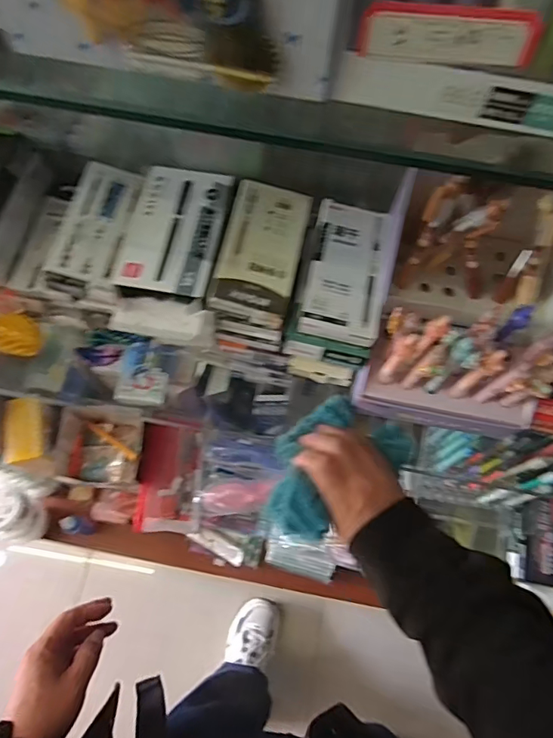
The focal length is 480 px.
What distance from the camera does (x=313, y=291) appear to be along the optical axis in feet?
1.463

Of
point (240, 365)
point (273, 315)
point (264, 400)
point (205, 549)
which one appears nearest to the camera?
point (273, 315)

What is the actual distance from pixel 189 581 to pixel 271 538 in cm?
40.3

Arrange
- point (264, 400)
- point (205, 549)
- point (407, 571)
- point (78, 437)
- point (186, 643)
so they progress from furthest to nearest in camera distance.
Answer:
point (186, 643), point (205, 549), point (78, 437), point (264, 400), point (407, 571)

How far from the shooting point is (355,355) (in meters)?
0.462

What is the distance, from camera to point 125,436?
2.715 ft

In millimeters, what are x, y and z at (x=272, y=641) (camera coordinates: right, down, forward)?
(-10, 635, 1113)

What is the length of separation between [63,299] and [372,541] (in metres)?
0.388

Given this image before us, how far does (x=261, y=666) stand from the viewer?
3.507ft

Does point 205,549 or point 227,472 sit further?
point 205,549

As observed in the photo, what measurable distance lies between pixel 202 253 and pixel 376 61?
28.6cm

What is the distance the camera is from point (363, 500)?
42.5cm

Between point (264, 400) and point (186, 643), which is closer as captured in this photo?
point (264, 400)

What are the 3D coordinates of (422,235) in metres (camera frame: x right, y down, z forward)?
(0.135, -0.123, 0.439)

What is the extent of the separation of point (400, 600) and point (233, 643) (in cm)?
86.4

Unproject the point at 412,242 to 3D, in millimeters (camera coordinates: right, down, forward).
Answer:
(129, -119, 450)

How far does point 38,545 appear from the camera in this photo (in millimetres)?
1129

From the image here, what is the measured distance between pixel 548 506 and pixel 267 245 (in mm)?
635

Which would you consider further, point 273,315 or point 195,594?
point 195,594

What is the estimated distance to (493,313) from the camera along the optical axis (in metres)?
0.428

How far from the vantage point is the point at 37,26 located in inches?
7.90

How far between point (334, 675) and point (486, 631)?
3.135 feet

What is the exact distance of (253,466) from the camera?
808 millimetres
